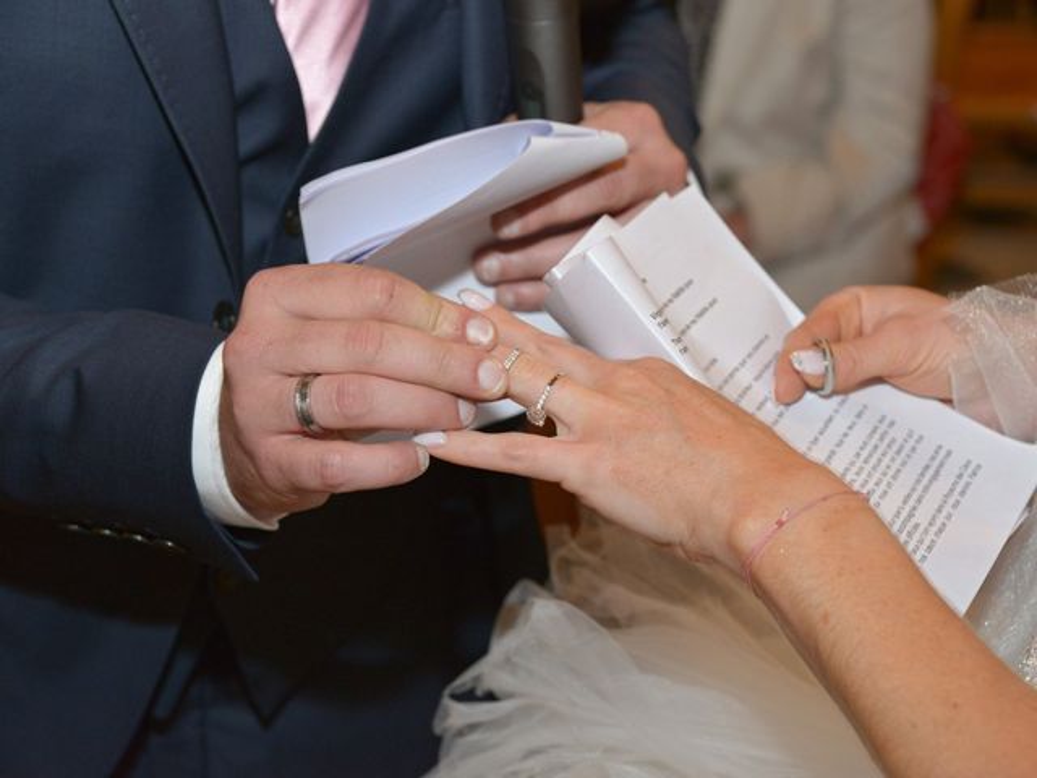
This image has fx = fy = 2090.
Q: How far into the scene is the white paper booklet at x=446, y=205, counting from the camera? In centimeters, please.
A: 86.7 centimeters.
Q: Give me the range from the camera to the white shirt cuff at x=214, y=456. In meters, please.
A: 0.857 meters.
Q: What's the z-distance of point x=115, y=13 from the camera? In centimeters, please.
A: 88.0 centimeters.
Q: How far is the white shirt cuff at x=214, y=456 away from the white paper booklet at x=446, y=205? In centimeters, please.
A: 14.1 centimeters.
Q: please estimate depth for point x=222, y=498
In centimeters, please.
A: 86.3 centimeters.
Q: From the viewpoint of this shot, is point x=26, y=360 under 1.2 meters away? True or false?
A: True.
